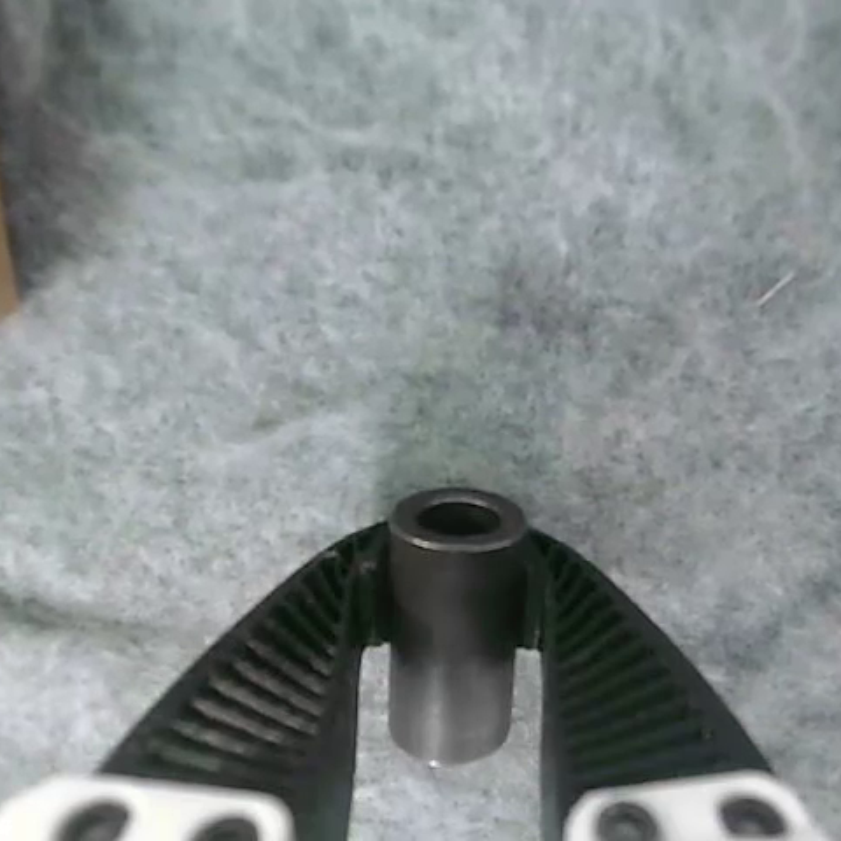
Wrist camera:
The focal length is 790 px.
Question: In the real world, how wide is the upright dark sleeve at (456, 650)? Reply in plain English.
Answer: Close to 0.7 inches.

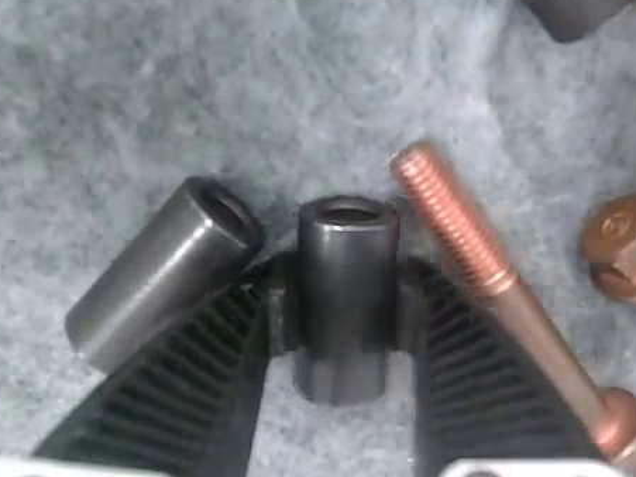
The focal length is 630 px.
Question: In the real world, how wide is the short black sleeve at (347, 264)? Reply in plain English.
Answer: Close to 0.7 inches.

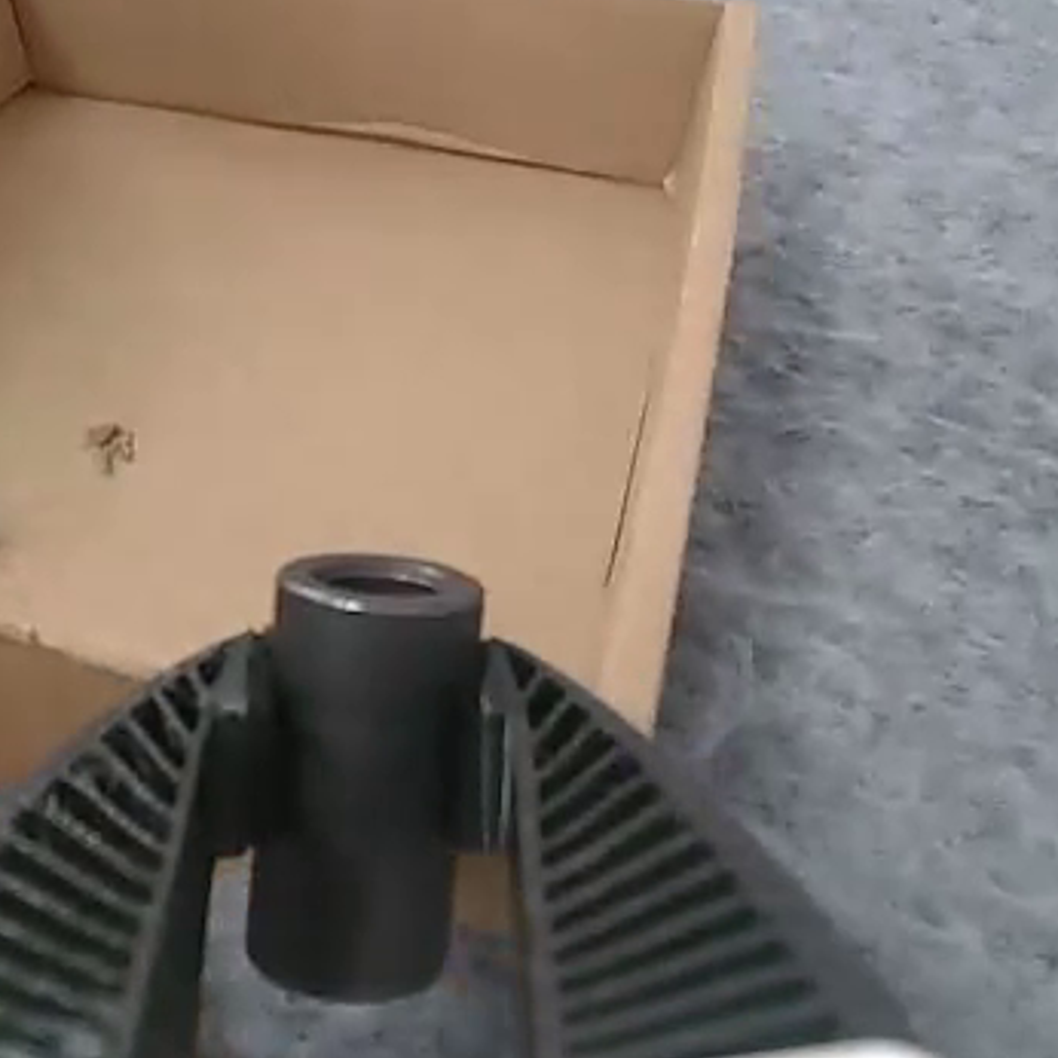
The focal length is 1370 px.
Question: In the real world, how wide is the sleeve at (365, 833)? Reply in plain English.
Answer: Close to 0.6 inches.

